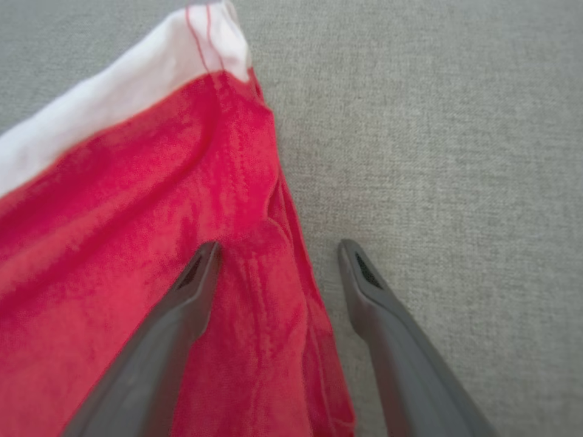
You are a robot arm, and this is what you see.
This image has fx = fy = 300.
In this image, is pixel (321, 189) over 0.06 m away from the camera? -> Yes.
I'm wondering how far pixel (227, 251) is from pixel (481, 237). Measure in meters. No need to be exact. -> Measured point to point, pixel (481, 237) and pixel (227, 251) are 0.08 m apart.
Estimate the real-world distance between pixel (321, 189) and pixel (229, 303). Measure in meters. No need to be exact. -> The straight-line distance between pixel (321, 189) and pixel (229, 303) is 0.05 m.
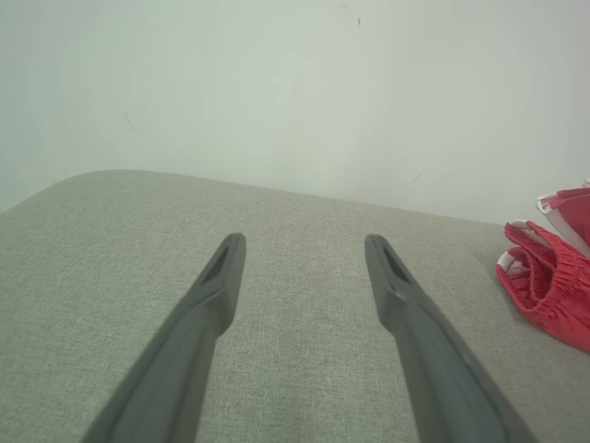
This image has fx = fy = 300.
In this image, is the pale wall at (269, 93) over 0.26 m away from the camera? -> Yes.
I'm wondering how far pixel (506, 171) is from the pale wall at (269, 93). Measure in meters. No need to be exact. -> Measured point to point, the pale wall at (269, 93) and pixel (506, 171) are 0.50 m apart.
Estimate the real-world distance between pixel (353, 59) and pixel (544, 24). Measure in meters. No need to be exact. -> The straight-line distance between pixel (353, 59) and pixel (544, 24) is 0.32 m.
